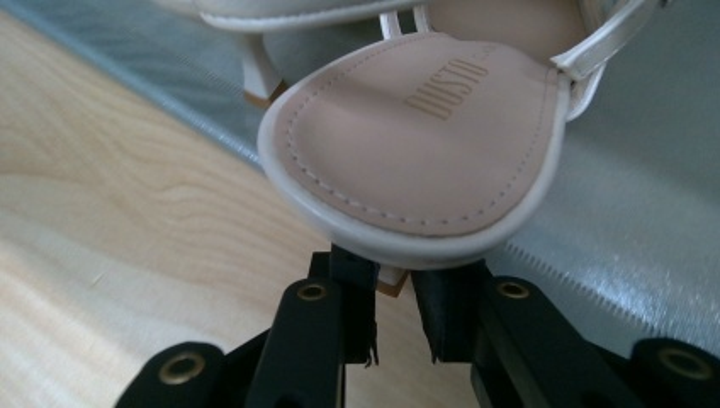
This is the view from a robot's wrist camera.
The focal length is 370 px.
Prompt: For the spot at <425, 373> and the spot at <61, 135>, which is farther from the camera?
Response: the spot at <61, 135>

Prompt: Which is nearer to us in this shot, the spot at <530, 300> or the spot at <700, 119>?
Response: the spot at <530, 300>

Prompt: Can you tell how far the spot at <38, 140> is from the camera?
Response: 6.8 in

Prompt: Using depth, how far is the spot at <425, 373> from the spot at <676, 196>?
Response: 4.8 in

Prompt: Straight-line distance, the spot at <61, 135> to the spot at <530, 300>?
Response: 8.2 in

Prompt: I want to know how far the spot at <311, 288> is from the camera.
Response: 2.9 in

